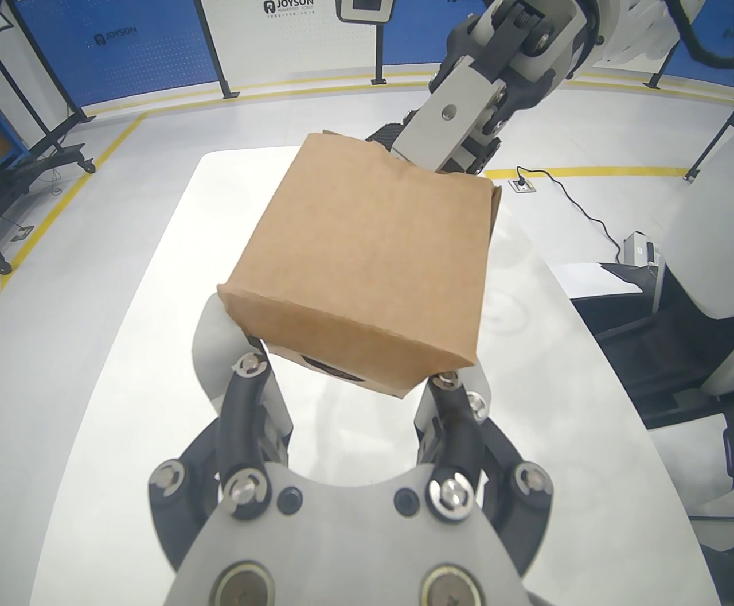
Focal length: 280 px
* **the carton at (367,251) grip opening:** 76 mm
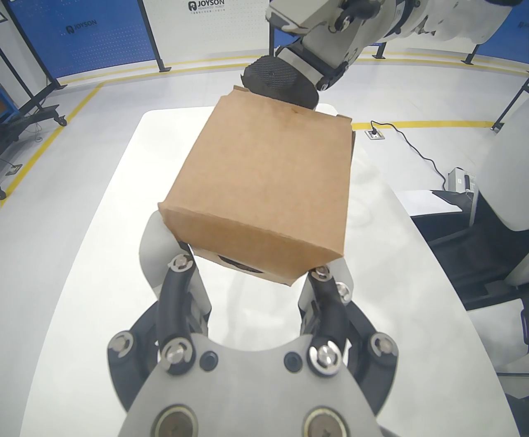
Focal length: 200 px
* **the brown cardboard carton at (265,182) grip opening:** 77 mm
